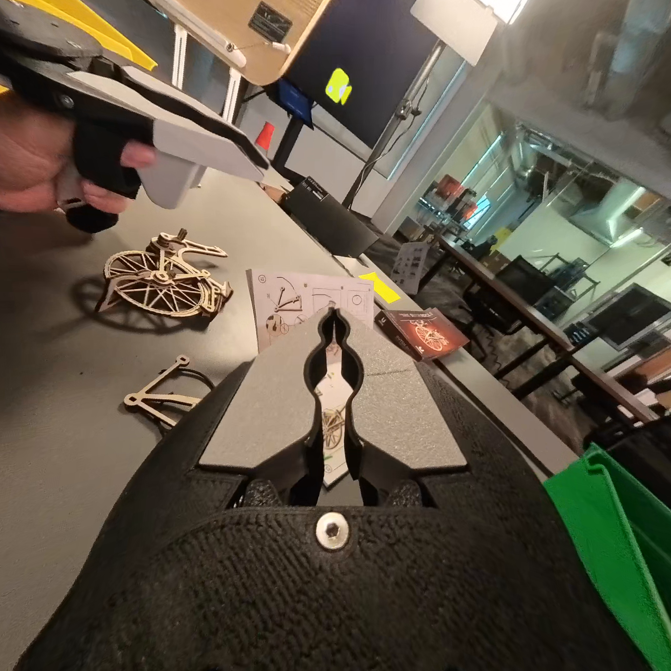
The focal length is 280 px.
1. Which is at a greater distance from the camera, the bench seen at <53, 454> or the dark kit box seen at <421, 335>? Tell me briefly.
Farther: the dark kit box
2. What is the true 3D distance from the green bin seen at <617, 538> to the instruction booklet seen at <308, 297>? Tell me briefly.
Close to 23.9 centimetres.
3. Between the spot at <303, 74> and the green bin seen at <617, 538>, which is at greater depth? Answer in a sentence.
It's the spot at <303, 74>.
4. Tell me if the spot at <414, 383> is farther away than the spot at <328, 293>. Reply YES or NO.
NO.
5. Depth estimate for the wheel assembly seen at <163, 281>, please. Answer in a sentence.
I'd say 20.9 centimetres.
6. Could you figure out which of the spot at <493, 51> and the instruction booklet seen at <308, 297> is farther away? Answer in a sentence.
The spot at <493, 51> is deeper.
